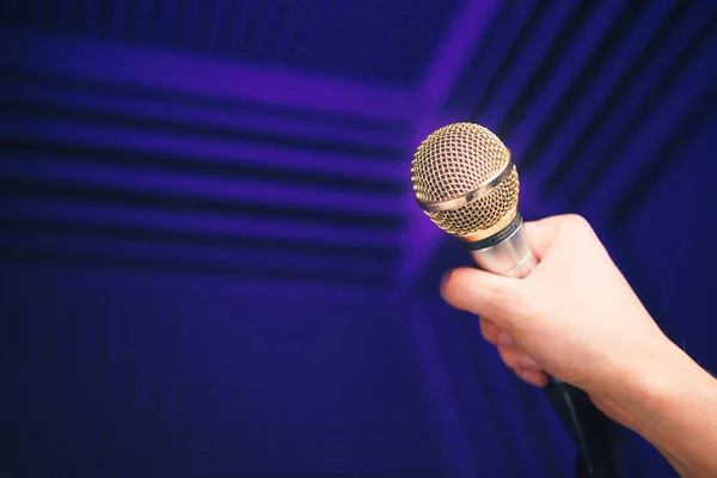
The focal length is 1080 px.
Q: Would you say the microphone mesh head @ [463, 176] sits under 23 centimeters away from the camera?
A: No.
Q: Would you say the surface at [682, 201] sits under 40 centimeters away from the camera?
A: No.
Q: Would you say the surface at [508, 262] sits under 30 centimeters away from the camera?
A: No.
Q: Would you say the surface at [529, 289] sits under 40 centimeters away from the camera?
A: No.
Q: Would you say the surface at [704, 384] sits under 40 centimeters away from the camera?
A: No.
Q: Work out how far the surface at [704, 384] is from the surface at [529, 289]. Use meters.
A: 0.095
